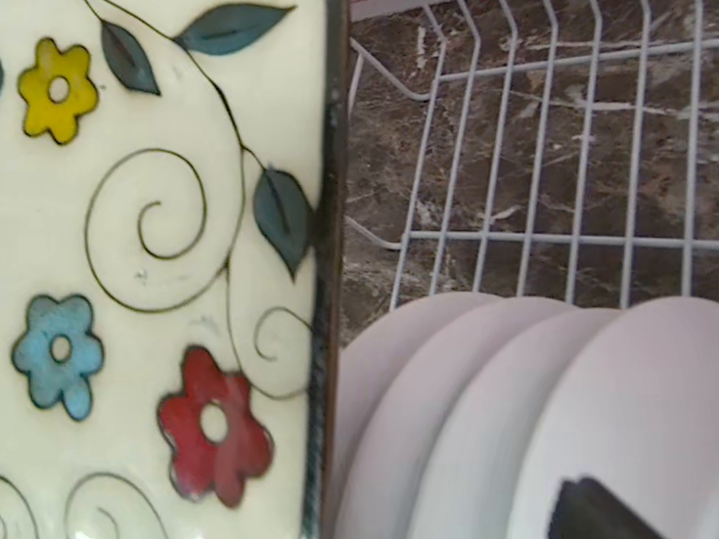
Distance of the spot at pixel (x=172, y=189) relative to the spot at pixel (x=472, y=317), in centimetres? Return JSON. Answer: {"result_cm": 11.1}
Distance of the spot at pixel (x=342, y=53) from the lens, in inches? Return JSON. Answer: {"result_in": 7.0}
